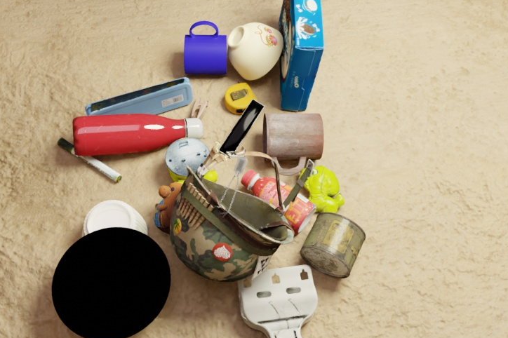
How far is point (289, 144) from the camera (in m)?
1.137
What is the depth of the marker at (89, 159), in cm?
119.7
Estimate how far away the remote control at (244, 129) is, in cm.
122.9
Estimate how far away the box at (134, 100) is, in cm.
124.5
